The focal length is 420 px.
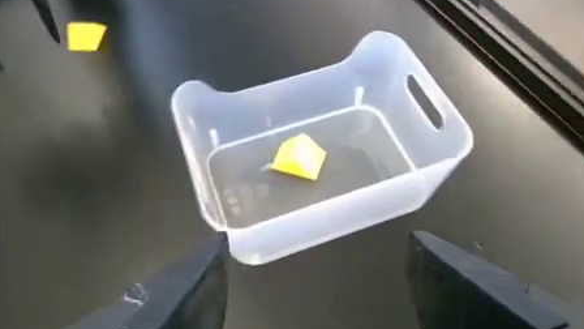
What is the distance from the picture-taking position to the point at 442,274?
8.5 cm

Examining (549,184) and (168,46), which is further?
(168,46)

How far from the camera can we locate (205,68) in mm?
473

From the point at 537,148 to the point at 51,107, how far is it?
0.495 m

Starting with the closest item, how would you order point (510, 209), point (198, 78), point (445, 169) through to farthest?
point (445, 169), point (510, 209), point (198, 78)

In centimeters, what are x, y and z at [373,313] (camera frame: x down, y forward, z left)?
(11.6, 32.3, -6.3)

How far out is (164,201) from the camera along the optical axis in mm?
379

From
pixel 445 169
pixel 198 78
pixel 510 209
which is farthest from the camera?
pixel 198 78

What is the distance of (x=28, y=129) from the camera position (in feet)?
1.405

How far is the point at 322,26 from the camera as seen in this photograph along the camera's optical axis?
508mm

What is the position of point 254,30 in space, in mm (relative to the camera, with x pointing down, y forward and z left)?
(-158, 507, 44)

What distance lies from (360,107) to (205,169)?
0.542 ft

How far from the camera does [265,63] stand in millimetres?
475

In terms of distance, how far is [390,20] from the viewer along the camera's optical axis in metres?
0.512

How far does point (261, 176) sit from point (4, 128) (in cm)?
27.6

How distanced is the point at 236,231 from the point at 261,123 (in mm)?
149

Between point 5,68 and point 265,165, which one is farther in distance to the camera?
point 5,68

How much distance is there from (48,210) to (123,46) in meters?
0.218

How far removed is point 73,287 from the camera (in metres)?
0.336

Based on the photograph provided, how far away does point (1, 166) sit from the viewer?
40.4cm

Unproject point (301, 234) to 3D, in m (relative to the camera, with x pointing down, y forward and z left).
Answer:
(0.053, 0.319, -0.007)

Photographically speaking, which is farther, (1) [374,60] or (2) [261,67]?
(2) [261,67]
